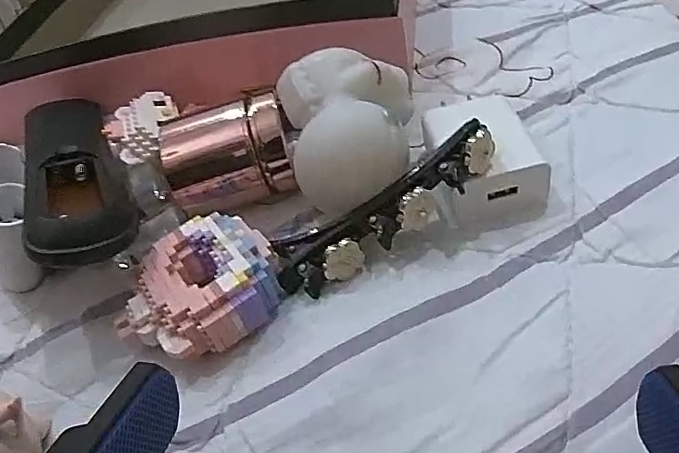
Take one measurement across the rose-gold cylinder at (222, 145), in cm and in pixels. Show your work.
True span ≈ 4.3 cm
Edge pixels: (210, 108), (242, 205)
Apparent span = √((242 − 210)² + (205 − 108)²) = 102 px
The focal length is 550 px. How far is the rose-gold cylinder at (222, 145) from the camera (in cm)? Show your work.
Distance from the camera = focal length × true span ÷ apparent span = 550 × 4.3 ÷ 102 = 23.2 cm
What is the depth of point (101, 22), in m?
0.399
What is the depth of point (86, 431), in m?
0.079
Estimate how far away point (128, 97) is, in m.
0.271
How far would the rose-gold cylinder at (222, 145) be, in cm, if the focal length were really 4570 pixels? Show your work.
Distance from the camera = focal length × true span ÷ apparent span = 4570 × 4.3 ÷ 102 = 192.7 cm
